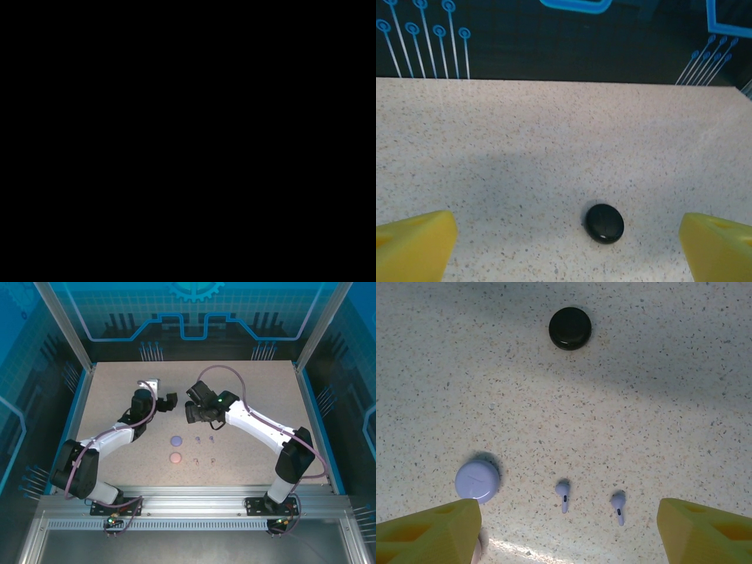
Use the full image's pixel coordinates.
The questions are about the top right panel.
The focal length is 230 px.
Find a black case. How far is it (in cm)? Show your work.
Location: (605, 223)
Edges: (604, 203), (604, 243)
Size in pixels = 243 - 203 = 40 px
Physical size ≈ 4.6 cm
Distance = focal length * physical size / size in pixels = 230 * 4.6 / 40 = 26.4 cm
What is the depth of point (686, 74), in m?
0.58
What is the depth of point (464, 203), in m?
0.27
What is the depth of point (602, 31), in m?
0.43
